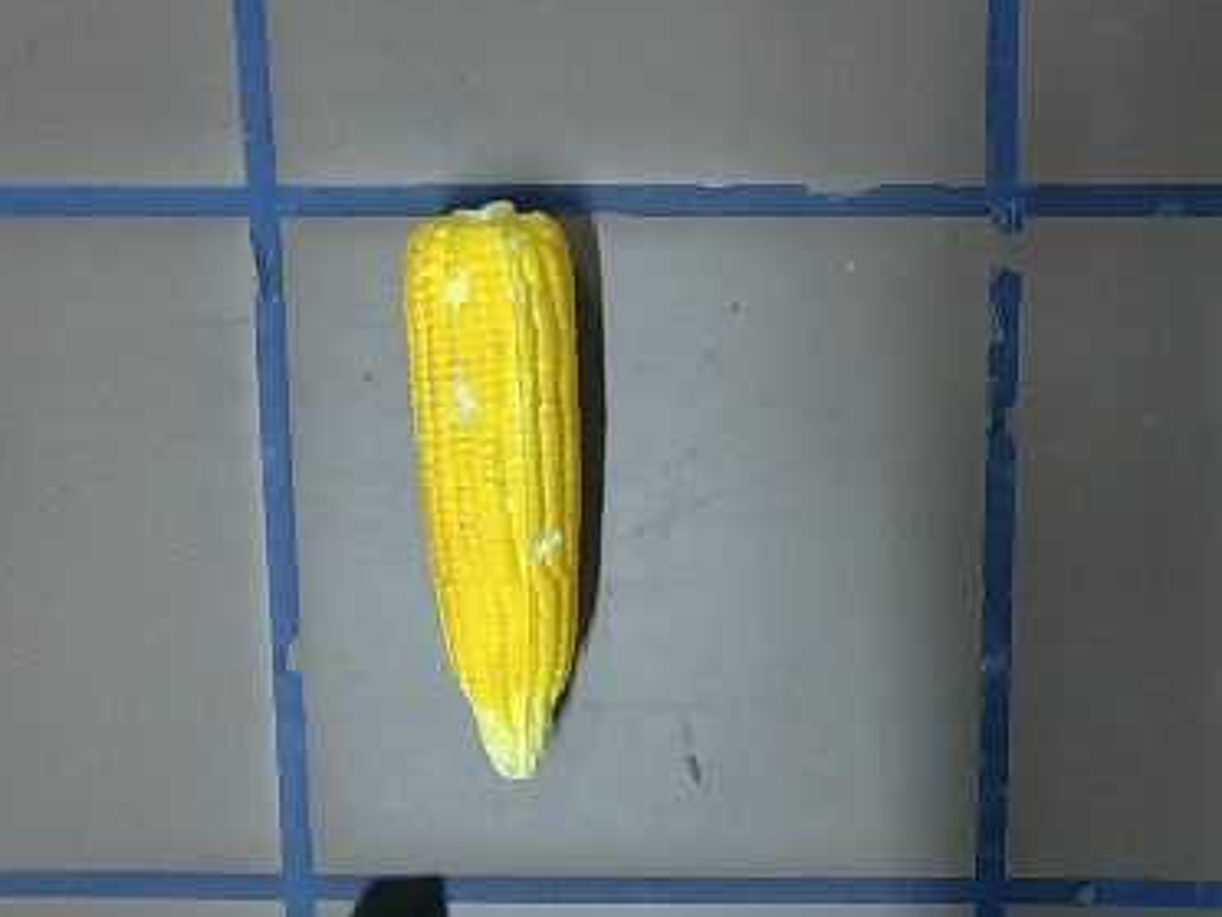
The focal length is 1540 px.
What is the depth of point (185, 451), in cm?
44.1
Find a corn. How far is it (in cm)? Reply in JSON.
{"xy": [487, 274], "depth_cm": 39.3}
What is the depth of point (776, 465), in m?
0.440
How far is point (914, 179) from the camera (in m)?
0.422
